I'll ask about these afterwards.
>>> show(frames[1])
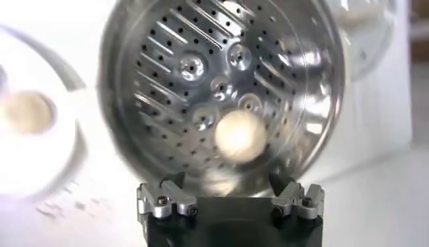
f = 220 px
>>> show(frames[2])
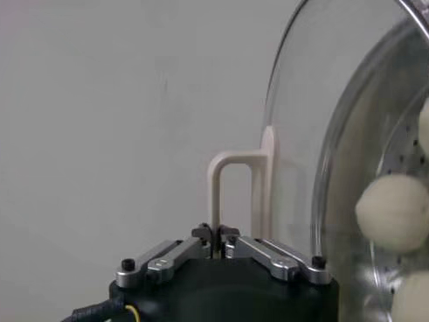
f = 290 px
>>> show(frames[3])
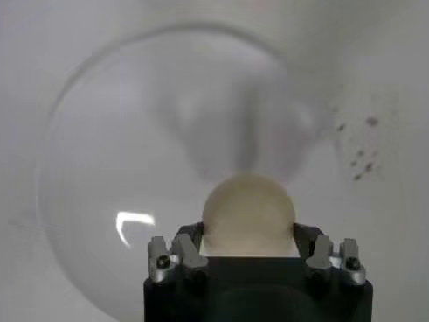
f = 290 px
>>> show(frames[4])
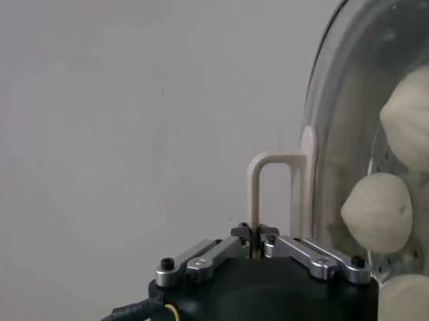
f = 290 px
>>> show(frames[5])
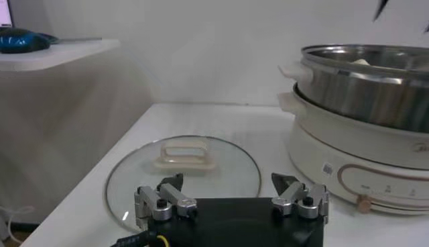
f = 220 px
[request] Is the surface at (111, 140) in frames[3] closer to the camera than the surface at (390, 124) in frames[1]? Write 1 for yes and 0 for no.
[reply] 1
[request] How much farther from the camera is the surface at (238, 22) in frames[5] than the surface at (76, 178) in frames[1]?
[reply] 8.0 inches
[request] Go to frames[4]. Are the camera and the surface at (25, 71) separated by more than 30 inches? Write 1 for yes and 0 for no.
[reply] 0
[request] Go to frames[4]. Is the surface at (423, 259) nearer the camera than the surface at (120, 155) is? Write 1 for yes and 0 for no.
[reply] 1
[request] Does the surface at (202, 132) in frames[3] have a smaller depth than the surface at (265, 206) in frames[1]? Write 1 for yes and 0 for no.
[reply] 0
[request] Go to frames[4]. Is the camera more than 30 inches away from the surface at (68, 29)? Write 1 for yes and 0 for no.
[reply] 0
